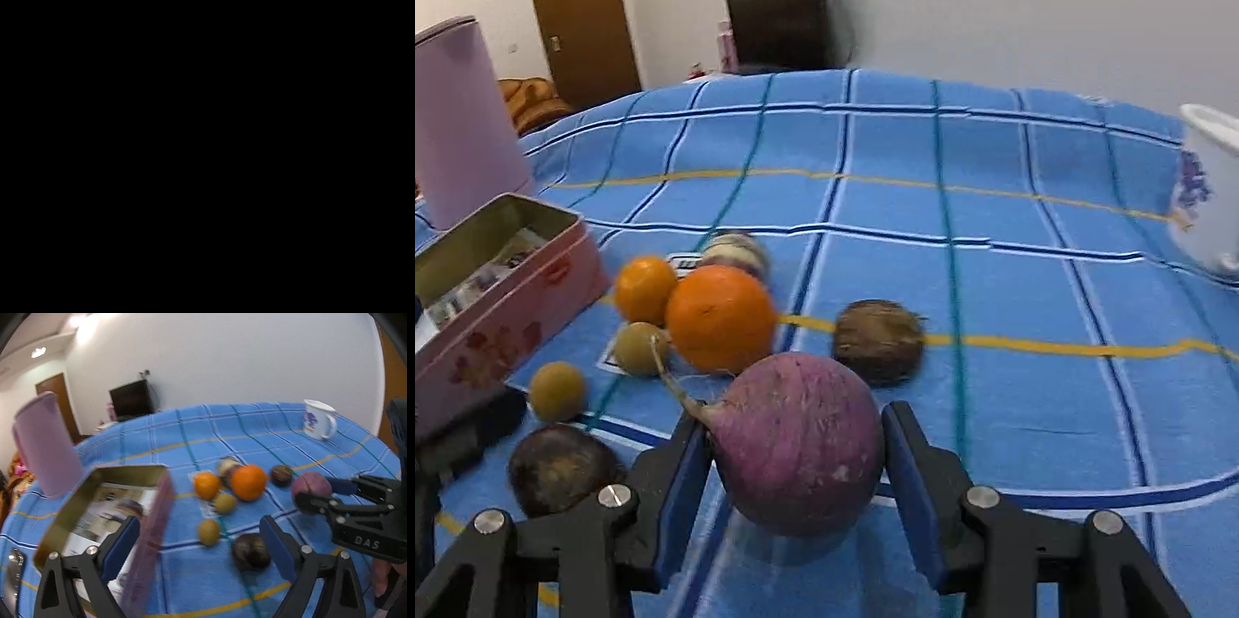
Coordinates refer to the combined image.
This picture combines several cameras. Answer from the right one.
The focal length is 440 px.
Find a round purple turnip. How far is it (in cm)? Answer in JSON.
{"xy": [801, 446], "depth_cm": 9.4}
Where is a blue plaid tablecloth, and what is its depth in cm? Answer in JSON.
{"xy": [1041, 308], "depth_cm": 19.7}
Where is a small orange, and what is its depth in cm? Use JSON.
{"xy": [646, 288], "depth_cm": 20.8}
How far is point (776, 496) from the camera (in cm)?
9.3
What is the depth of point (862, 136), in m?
0.344
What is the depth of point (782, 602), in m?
0.111
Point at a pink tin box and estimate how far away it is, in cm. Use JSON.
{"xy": [490, 339], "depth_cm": 19.1}
